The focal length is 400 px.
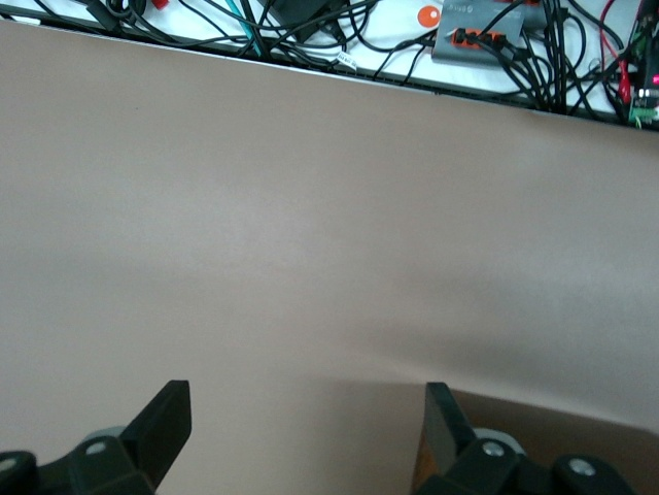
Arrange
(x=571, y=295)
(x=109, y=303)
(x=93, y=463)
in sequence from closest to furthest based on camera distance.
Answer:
(x=93, y=463)
(x=571, y=295)
(x=109, y=303)

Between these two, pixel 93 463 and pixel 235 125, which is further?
pixel 235 125

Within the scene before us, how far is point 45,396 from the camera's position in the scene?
20.51 inches

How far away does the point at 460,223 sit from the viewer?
48.8 centimetres

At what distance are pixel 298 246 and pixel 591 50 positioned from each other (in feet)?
1.429

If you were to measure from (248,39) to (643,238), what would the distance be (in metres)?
0.547

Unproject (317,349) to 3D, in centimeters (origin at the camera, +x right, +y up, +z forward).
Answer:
(-1.9, -12.1, 49.8)

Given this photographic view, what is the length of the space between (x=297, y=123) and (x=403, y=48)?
16.6cm

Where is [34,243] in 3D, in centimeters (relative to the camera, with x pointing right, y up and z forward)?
(-39.6, 1.1, 52.5)

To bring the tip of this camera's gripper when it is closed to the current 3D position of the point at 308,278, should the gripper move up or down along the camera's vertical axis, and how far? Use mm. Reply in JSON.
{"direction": "up", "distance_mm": 29}

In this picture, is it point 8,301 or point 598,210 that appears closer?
point 598,210

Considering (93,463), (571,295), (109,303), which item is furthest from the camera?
(109,303)

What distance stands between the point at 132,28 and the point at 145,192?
0.223m

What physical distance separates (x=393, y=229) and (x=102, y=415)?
446 mm

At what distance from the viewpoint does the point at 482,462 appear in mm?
99

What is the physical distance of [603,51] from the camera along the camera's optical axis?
1.593 ft

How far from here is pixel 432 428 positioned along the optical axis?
0.453 feet

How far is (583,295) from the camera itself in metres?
0.476

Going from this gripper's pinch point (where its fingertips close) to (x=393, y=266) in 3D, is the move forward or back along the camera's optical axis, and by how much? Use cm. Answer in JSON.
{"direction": "forward", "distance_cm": 32.9}

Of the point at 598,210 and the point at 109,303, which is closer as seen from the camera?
the point at 598,210

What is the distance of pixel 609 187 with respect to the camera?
0.478 metres

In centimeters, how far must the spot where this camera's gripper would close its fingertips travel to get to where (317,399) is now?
35.4

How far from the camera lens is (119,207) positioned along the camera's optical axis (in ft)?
1.701

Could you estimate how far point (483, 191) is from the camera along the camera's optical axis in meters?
0.488

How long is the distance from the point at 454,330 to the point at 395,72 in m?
0.332

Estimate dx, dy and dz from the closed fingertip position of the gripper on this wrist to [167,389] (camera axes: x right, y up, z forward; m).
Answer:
(-0.048, 0.014, -0.023)

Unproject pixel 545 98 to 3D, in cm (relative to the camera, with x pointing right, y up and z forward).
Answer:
(26.2, 18.9, 48.9)
